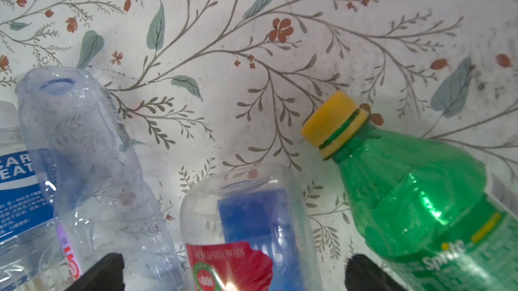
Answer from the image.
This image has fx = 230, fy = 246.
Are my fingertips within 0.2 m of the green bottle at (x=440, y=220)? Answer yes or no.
Yes

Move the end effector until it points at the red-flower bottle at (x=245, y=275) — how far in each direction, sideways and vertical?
Right 0.003 m and down 0.009 m

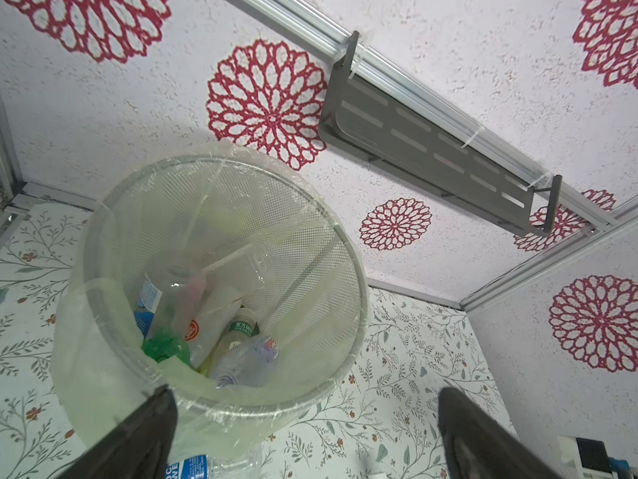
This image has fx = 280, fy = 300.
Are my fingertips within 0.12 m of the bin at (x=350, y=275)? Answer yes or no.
No

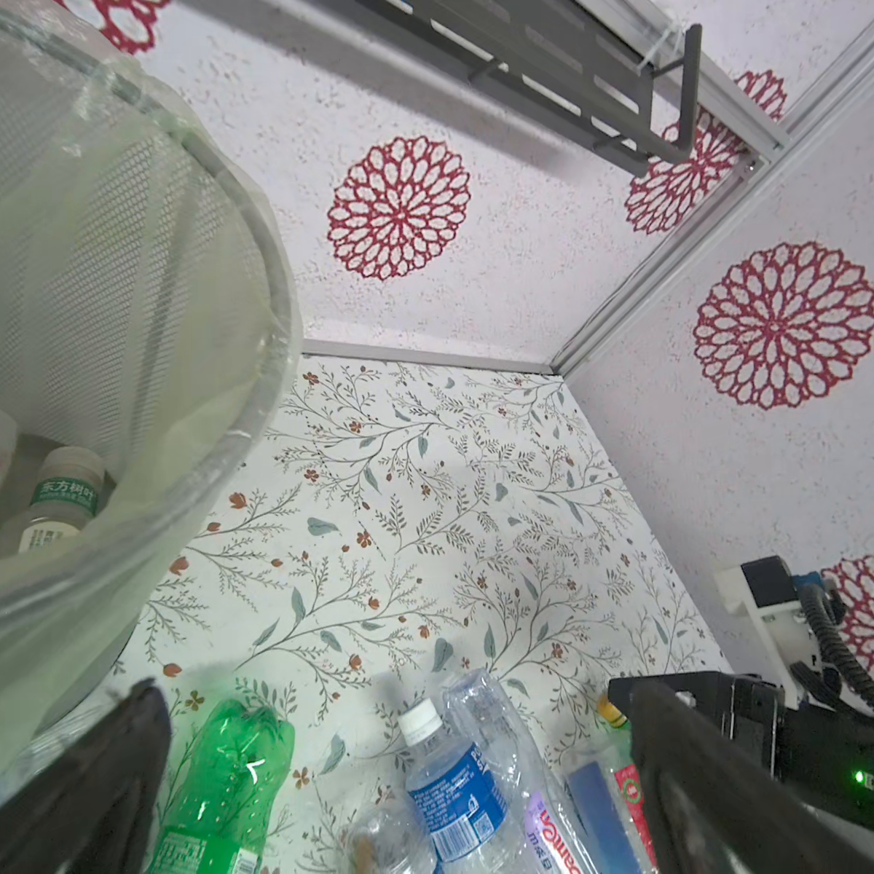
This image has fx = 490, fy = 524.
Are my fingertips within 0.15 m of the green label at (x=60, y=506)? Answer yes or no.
No

